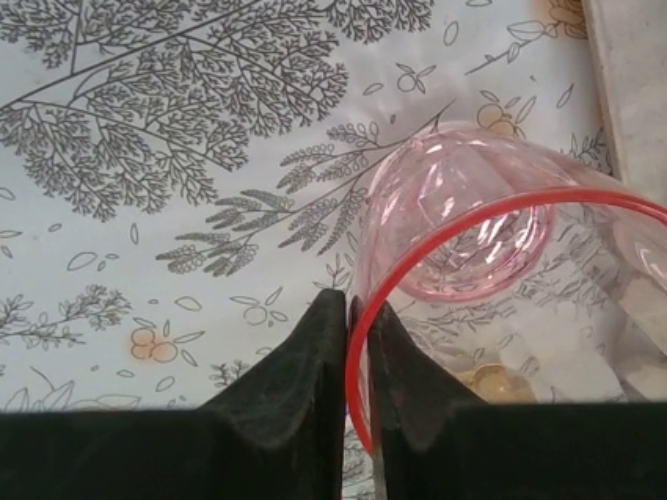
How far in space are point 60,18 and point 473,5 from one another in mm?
122

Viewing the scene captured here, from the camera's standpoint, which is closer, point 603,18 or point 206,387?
point 603,18

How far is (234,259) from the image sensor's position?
21.6cm

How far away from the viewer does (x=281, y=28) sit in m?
0.183

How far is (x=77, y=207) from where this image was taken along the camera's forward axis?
0.203 m

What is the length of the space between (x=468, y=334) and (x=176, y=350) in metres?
0.110

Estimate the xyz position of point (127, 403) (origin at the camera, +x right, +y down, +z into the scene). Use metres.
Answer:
(-0.079, 0.059, 0.239)

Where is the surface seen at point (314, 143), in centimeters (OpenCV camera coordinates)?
(-0.6, -3.5, 20.0)

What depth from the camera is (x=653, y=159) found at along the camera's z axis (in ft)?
0.684

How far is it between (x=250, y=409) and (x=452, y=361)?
6.75 inches

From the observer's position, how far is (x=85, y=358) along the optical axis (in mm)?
228

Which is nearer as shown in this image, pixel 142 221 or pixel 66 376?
pixel 142 221

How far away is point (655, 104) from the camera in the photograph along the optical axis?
200 millimetres

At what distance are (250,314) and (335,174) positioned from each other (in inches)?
2.41

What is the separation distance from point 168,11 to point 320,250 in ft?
0.298

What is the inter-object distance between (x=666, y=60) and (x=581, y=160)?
0.135 feet

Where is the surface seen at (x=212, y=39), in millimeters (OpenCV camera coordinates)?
(-36, -63, 183)

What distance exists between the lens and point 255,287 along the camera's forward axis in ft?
0.726

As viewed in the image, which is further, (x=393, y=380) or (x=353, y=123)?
(x=353, y=123)

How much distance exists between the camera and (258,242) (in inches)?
8.40

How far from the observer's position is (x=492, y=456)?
0.034m

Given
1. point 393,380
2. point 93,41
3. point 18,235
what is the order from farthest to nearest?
point 18,235
point 93,41
point 393,380

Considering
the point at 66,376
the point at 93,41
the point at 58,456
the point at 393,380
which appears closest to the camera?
the point at 58,456
